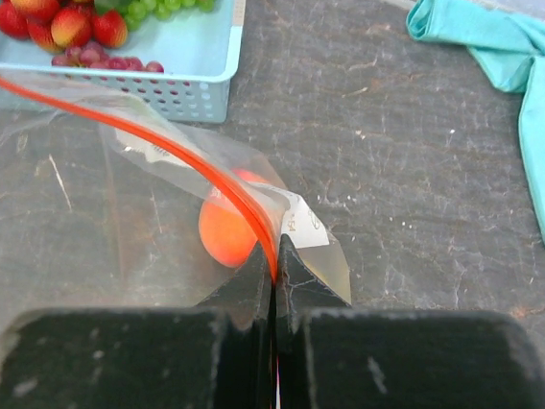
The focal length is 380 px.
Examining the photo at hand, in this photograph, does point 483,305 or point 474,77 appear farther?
point 474,77

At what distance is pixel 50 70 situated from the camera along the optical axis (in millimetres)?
314

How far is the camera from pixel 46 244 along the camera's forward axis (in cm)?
34.7

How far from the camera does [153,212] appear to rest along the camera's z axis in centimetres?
36.4

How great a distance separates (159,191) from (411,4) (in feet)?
1.330

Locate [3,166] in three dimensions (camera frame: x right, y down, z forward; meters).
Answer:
(-0.266, -0.037, 0.370)

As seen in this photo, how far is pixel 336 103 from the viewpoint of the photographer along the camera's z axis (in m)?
0.422

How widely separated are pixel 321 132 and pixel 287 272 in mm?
322

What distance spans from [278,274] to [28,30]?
0.441 metres

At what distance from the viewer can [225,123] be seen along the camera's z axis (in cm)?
40.3

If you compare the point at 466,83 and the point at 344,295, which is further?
the point at 466,83

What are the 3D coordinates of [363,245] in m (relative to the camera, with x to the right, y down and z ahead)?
(0.089, 0.040, 0.366)

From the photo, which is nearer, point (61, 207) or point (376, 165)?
point (61, 207)

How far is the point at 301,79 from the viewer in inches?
16.94

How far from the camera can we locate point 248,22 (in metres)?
0.455

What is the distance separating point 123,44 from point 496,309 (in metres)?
0.484

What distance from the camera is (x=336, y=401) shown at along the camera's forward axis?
0.030 meters
